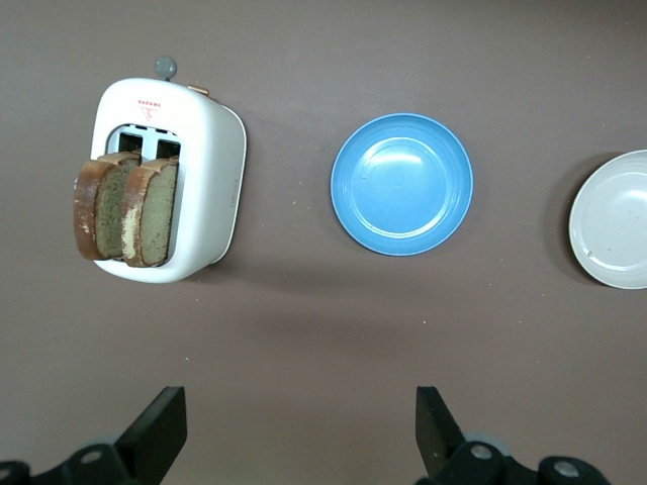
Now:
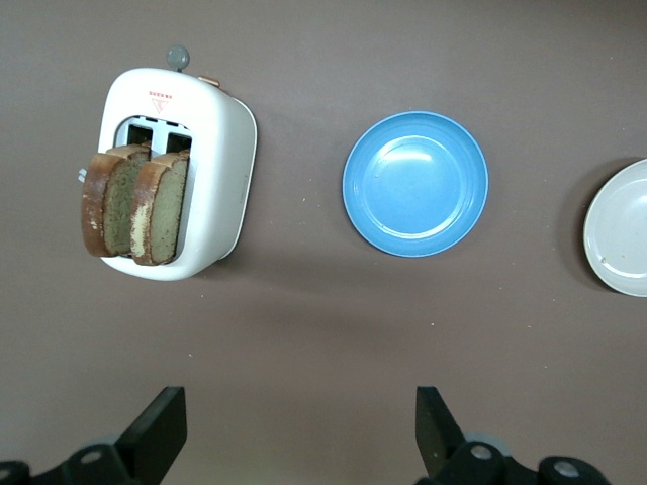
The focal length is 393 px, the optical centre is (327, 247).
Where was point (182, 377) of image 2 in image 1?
[180, 380]
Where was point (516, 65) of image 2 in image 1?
[496, 66]
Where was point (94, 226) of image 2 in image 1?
[86, 230]
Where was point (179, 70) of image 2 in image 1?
[167, 79]
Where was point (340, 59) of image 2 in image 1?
[325, 65]
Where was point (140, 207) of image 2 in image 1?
[129, 210]
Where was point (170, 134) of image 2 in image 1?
[159, 141]
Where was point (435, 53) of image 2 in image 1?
[417, 56]
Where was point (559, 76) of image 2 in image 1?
[539, 75]
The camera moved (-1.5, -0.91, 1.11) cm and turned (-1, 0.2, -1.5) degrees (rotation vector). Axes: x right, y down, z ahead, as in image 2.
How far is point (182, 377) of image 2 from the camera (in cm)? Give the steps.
Same point in image 1: (180, 380)
Lens distortion: small
Without the rotation = (180, 380) rotated by (1, -0.2, 1.5) degrees = (176, 369)
Parallax in y = 369 − 377 = -8 px, too small to triangulate
Estimated depth ≈ 62.5 cm
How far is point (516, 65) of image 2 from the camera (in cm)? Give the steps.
Same point in image 1: (496, 66)
Lens distortion: small
Without the rotation = (496, 66) rotated by (1, -0.2, 1.5) degrees = (501, 62)
Parallax in x = 501 − 516 = -15 px
Pixels from centre = 501 − 327 = 174 px
Depth = (focal length × move right − pixels from centre × move ahead) ÷ parallax = (393 × (-1.5) − 174 × 1.11) ÷ (-15) = (-589.5 − 193.14) ÷ (-15) = -782.64 ÷ (-15) = 52.2 cm
